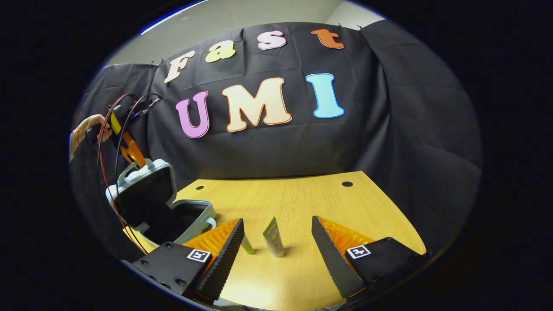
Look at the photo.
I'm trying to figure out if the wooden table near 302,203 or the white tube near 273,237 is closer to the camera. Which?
white tube
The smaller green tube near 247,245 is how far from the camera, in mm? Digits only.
291
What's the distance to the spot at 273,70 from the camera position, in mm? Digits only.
627
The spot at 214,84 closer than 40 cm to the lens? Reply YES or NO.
NO
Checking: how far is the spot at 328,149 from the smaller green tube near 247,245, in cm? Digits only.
64.0
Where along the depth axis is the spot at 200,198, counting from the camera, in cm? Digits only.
66.6
